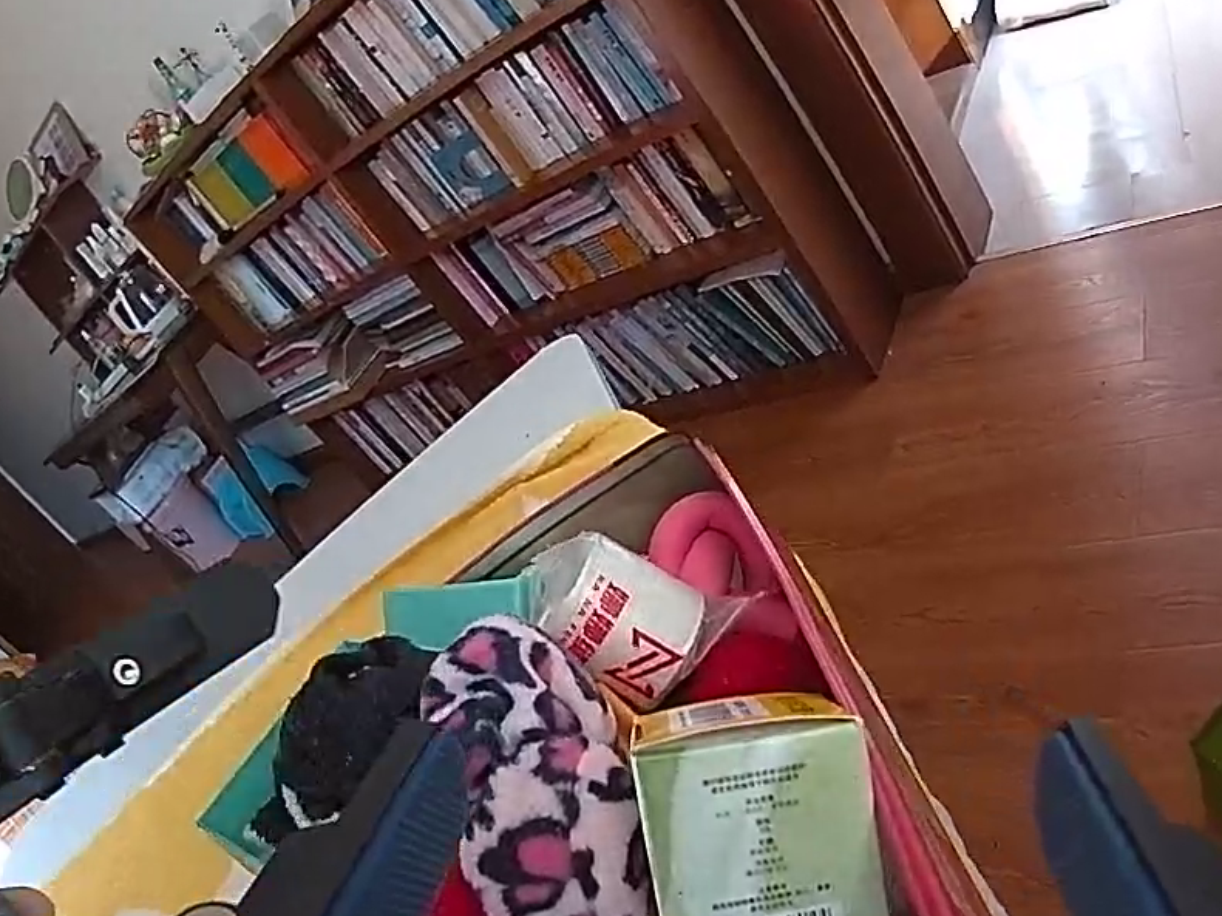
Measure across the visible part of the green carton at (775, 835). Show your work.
Physical size ≈ 4.4 cm
Opposite edges: (649, 858), (876, 818)
Size in pixels = √((876 - 649)² + (858 - 818)²) = 230 px
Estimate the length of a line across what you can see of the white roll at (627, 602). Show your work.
Physical size ≈ 4.9 cm
Opposite edges: (561, 542), (695, 664)
Size in pixels = √((695 - 561)² + (664 - 542)²) = 181 px
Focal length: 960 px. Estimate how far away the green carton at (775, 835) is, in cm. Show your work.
Distance from the camera = focal length · physical size / size in pixels = 960 · 4.4 / 230 = 18.4 cm
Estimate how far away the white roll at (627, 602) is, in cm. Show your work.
Distance from the camera = focal length · physical size / size in pixels = 960 · 4.9 / 181 = 26.0 cm
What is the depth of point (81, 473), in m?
3.452
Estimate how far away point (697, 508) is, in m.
0.315
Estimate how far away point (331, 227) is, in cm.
190.8
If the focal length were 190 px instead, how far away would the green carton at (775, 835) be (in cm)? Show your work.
Distance from the camera = focal length · physical size / size in pixels = 190 · 4.4 / 230 = 3.6 cm
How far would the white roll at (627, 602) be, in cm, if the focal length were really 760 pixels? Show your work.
Distance from the camera = focal length · physical size / size in pixels = 760 · 4.9 / 181 = 20.6 cm
